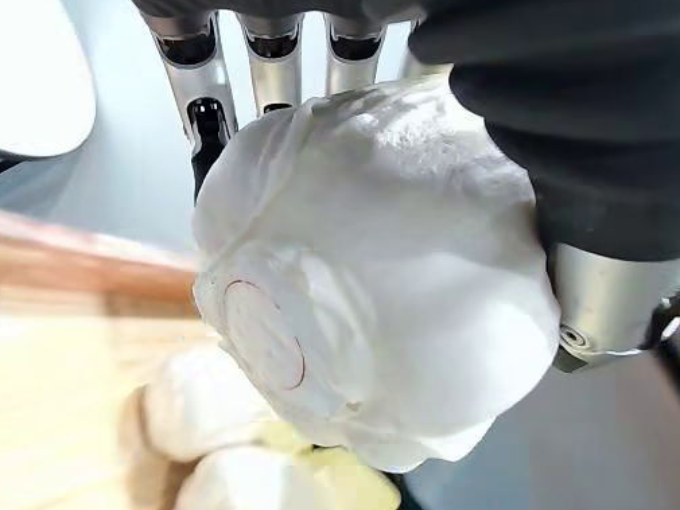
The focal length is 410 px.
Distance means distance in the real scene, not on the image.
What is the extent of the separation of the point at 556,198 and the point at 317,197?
0.05m

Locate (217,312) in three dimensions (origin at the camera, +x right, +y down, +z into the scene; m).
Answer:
(-0.029, 0.014, 0.095)

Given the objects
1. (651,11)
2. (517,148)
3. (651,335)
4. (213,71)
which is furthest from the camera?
(213,71)

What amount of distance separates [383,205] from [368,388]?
0.126 ft

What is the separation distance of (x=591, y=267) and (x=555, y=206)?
13 mm

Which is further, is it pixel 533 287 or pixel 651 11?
pixel 533 287

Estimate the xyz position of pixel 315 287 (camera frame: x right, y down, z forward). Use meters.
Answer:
(-0.005, 0.006, 0.083)

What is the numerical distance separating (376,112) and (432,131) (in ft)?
0.04

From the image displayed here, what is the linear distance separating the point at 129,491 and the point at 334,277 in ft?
0.85

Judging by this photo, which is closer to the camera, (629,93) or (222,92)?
(629,93)

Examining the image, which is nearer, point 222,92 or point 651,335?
point 651,335

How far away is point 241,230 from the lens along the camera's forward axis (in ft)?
0.31

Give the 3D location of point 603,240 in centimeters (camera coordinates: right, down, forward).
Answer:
(4.5, -0.3, 7.1)

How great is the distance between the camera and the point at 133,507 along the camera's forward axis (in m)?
0.25

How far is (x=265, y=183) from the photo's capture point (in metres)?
0.09

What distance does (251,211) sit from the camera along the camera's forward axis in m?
0.09

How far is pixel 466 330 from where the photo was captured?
78 mm

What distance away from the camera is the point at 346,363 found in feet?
0.28

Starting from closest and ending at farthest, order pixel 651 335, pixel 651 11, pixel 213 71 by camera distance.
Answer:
pixel 651 11 < pixel 651 335 < pixel 213 71

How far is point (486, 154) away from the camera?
0.288 ft

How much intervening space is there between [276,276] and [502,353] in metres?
0.05

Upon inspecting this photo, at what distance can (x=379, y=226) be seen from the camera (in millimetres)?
85

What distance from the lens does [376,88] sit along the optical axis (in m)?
0.10
